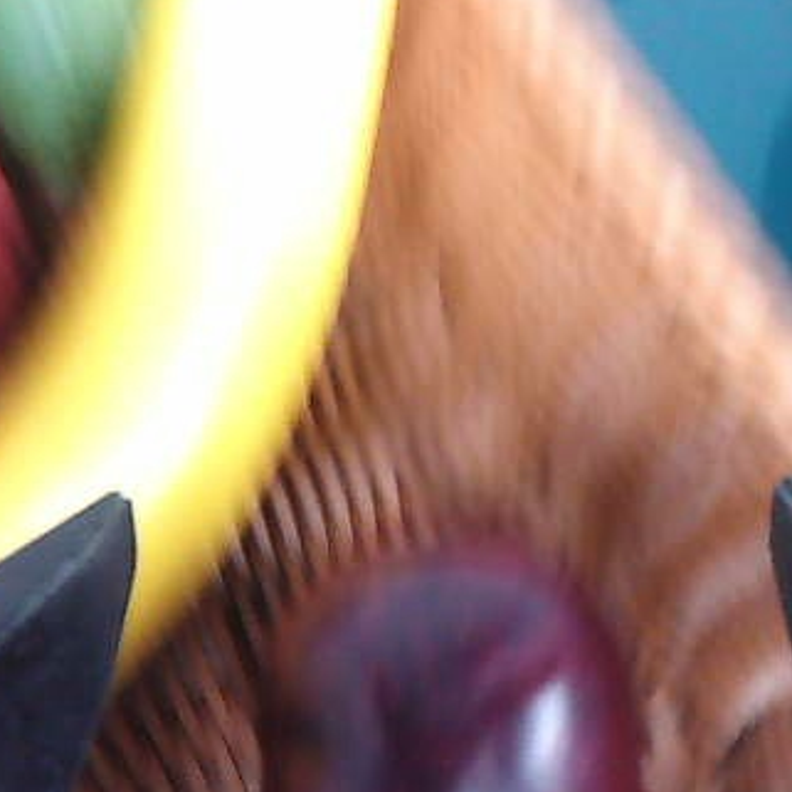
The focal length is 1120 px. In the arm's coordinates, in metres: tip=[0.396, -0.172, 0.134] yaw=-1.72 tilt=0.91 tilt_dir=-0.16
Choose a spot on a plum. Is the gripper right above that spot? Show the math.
Plum: pixel (447, 697)
Spot straight below the gripper: (464, 598)
Offset right in the picture ≈ -0.002 m
Offset up in the picture ≈ -0.012 m
Picture right, in the arm's axes = (cos(yaw), sin(yaw)) = (cos(-1.72), sin(-1.72)) = (-0.149, -0.989)
Picture up, in the arm's axes = (-sin(yaw), cos(yaw)) = (0.989, -0.149)
Move = offset right * picture right + offset up * picture up = -0.002 * (-0.149, -0.989) + (-0.012) * (0.989, -0.149) = (-0.012, 0.004) m
Goal = tip + move = (0.396, -0.172) + (-0.012, 0.004) = (0.384, -0.168) m
Distance to move = sqrt((-0.012)^2 + 0.004^2) = 0.013 m
Lined up (within 0.02 m)? 0.013 < 0.02, so yes
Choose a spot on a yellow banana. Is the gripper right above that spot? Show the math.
Yellow banana: pixel (156, 376)
Spot straight below the gripper: (464, 598)
Offset right in the picture ≈ -0.048 m
Offset up in the picture ≈ 0.036 m
Picture right, in the arm's axes = (cos(yaw), sin(yaw)) = (cos(-1.72), sin(-1.72)) = (-0.149, -0.989)
Picture up, in the arm's axes = (-sin(yaw), cos(yaw)) = (0.989, -0.149)
Move = offset right * picture right + offset up * picture up = -0.048 * (-0.149, -0.989) + 0.036 * (0.989, -0.149) = (0.043, 0.042) m
Goal = tip + move = (0.396, -0.172) + (0.043, 0.042) = (0.439, -0.130) m
Distance to move = sqrt(0.043^2 + 0.042^2) = 0.060 m
Lined up (within 0.02 m)? 0.060 >= 0.02, so no
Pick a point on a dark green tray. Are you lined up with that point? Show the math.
Dark green tray: pixel (766, 6)
Spot straight below the gripper: (464, 598)
Offset right in the picture ≈ 0.076 m
Offset up in the picture ≈ 0.155 m
Picture right, in the arm's axes = (cos(yaw), sin(yaw)) = (cos(-1.72), sin(-1.72)) = (-0.149, -0.989)
Picture up, in the arm's axes = (-sin(yaw), cos(yaw)) = (0.989, -0.149)
Move = offset right * picture right + offset up * picture up = 0.076 * (-0.149, -0.989) + 0.155 * (0.989, -0.149) = (0.142, -0.098) m
Goal = tip + move = (0.396, -0.172) + (0.142, -0.098) = (0.538, -0.270) m
Distance to move = sqrt(0.142^2 + (-0.098)^2) = 0.173 m
Lined up (within 0.02 m)? 0.173 >= 0.02, so no
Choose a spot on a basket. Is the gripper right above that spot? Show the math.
Basket: pixel (578, 358)
Spot straight below the gripper: (464, 598)
Offset right in the picture ≈ 0.022 m
Offset up in the picture ≈ 0.051 m
Picture right, in the arm's axes = (cos(yaw), sin(yaw)) = (cos(-1.72), sin(-1.72)) = (-0.149, -0.989)
Picture up, in the arm's axes = (-sin(yaw), cos(yaw)) = (0.989, -0.149)
Move = offset right * picture right + offset up * picture up = 0.022 * (-0.149, -0.989) + 0.051 * (0.989, -0.149) = (0.047, -0.029) m
Goal = tip + move = (0.396, -0.172) + (0.047, -0.029) = (0.443, -0.201) m
Distance to move = sqrt(0.047^2 + (-0.029)^2) = 0.055 m
Lined up (within 0.02 m)? 0.055 >= 0.02, so no
